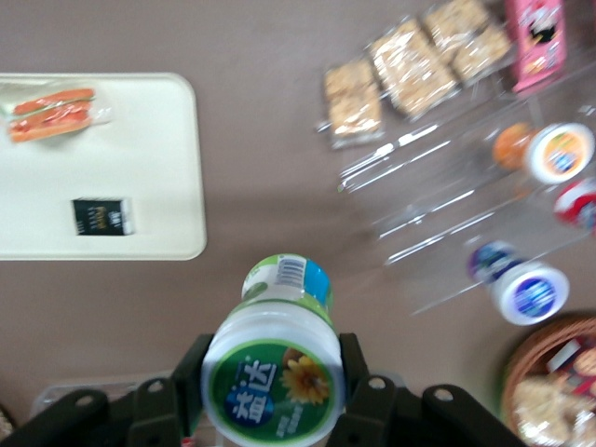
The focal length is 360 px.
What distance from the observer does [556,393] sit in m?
0.585

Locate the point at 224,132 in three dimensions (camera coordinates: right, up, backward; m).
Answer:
(-0.109, 0.129, -0.507)

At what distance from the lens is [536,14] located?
404 mm

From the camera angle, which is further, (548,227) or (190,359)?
(548,227)

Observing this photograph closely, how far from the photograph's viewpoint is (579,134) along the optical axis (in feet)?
1.121

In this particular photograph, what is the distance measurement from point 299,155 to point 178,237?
0.221m

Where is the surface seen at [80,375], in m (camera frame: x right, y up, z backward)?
(-0.387, -0.266, -0.621)

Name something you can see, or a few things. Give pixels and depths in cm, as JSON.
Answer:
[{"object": "tray", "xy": [140, 157], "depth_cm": 51.4}, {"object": "green gum", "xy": [275, 363], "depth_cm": 12.5}, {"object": "blue-lidded bottle", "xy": [525, 291], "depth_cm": 32.1}]

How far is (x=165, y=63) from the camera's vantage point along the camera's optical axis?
0.481 m

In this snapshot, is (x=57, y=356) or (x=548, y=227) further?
(x=57, y=356)

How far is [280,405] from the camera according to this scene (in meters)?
0.128

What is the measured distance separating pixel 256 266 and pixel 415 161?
38.8 cm

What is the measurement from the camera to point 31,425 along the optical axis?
0.295 feet

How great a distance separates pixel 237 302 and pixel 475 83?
18.80 inches

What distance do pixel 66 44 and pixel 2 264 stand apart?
1.161 feet

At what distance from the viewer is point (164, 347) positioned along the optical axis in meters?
0.606

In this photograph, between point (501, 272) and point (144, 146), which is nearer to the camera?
point (501, 272)

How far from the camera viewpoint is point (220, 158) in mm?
518
